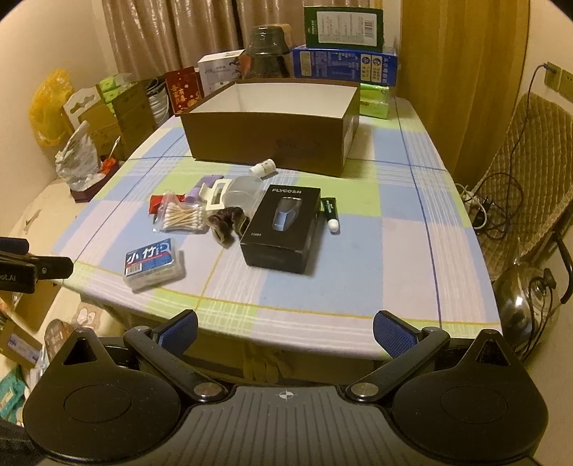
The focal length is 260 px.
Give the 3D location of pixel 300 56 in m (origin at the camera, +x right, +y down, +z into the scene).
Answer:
(0.041, -0.509, 0.584)

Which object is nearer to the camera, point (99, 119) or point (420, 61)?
point (420, 61)

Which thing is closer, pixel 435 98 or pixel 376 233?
pixel 376 233

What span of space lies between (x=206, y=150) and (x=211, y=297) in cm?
35.0

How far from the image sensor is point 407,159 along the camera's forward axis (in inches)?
19.84

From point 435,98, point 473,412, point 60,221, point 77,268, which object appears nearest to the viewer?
point 473,412

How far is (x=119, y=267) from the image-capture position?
0.364m

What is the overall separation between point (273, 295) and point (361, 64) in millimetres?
609

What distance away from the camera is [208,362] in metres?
0.656

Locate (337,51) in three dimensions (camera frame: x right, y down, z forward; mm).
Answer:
(135, -500, 540)

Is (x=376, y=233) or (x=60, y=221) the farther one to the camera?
(x=60, y=221)

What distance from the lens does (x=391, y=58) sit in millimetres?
505

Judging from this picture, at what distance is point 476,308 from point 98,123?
157.8cm

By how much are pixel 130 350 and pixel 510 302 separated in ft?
2.399

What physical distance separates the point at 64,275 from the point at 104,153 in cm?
133.4

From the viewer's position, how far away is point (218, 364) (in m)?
0.650

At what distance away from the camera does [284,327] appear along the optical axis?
0.943ft

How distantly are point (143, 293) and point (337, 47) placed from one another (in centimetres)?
69.5

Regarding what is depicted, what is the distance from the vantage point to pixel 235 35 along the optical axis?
1241 mm

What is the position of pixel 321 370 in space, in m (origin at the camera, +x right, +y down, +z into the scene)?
(0.091, 0.306, 0.608)

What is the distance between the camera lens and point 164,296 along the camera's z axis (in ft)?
1.068

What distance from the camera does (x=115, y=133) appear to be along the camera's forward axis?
42.30 inches

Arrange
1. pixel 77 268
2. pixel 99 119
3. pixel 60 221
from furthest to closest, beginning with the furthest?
pixel 99 119 → pixel 60 221 → pixel 77 268
